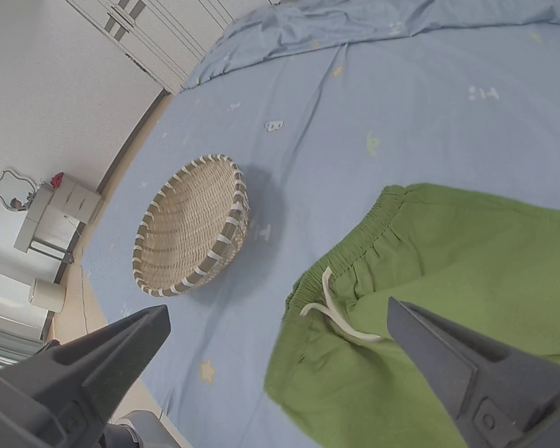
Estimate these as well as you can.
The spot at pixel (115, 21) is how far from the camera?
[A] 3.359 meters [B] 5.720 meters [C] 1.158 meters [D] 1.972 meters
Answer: C
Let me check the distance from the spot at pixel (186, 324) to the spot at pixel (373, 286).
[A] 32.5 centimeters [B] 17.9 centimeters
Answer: A
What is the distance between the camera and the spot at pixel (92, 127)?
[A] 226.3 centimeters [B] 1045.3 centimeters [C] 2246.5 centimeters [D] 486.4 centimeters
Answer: A
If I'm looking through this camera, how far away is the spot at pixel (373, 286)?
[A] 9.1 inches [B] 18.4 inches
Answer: A
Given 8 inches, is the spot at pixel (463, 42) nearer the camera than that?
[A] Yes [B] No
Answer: B
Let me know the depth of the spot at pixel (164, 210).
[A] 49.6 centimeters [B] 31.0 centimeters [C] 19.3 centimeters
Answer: A
